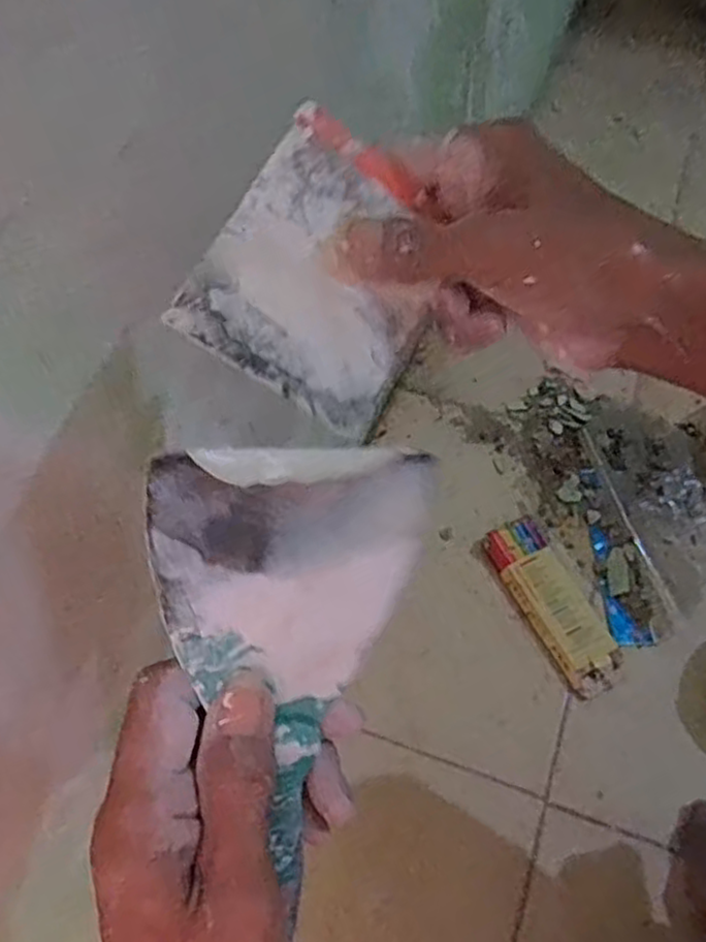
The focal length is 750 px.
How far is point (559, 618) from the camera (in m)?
0.723
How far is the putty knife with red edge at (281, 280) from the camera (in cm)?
27.4
